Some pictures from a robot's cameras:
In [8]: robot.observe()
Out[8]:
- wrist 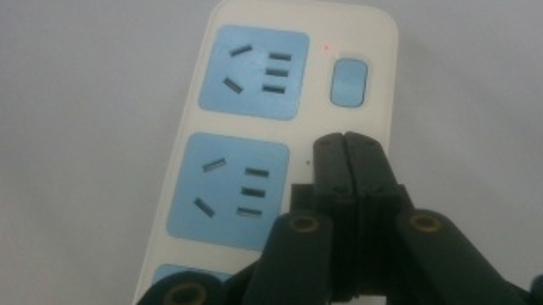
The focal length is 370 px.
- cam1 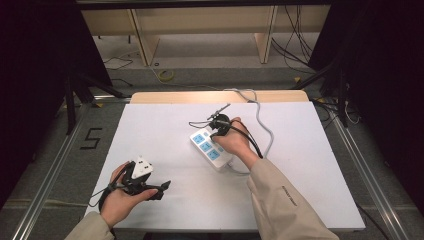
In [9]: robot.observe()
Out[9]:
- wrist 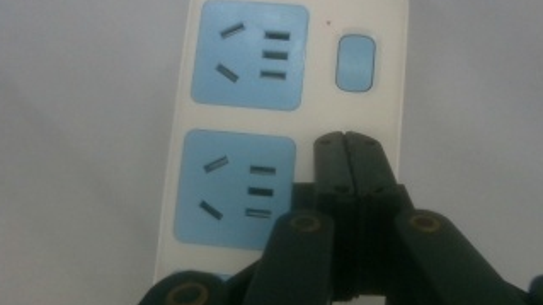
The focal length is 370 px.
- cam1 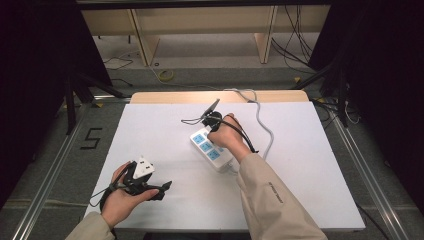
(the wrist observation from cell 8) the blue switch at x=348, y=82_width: 1.2 centimetres
